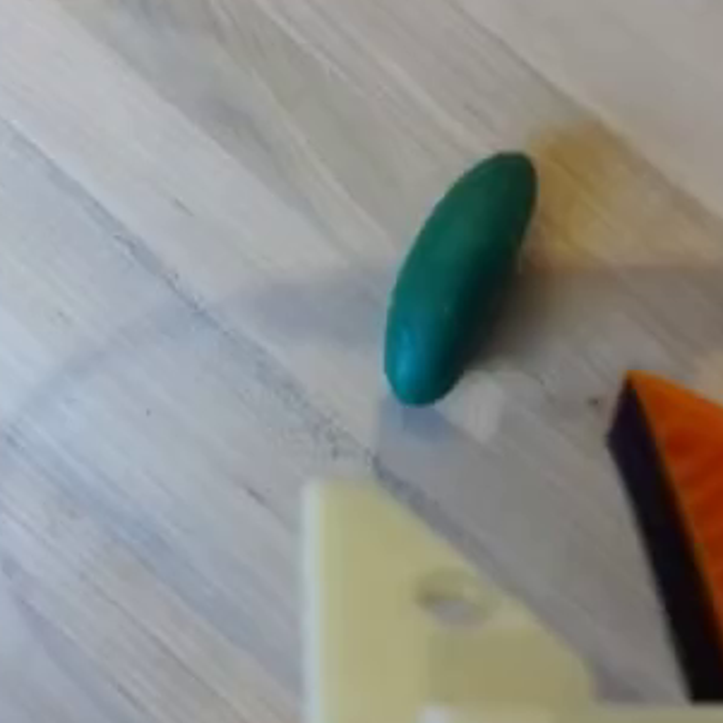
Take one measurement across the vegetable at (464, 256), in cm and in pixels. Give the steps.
True size ≈ 9.2 cm
Edges: (405, 405), (506, 153)
Size in the image = √((506 - 405)² + (405 - 153)²) = 271 px
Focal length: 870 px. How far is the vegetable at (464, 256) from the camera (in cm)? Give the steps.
Depth = focal length × true size / size in the image = 870 × 9.2 / 271 = 29.5 cm
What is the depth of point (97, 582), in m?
0.335
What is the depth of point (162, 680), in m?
0.329
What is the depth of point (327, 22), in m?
0.334
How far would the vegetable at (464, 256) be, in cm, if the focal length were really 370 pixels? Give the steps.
Depth = focal length × true size / size in the image = 370 × 9.2 / 271 = 12.6 cm
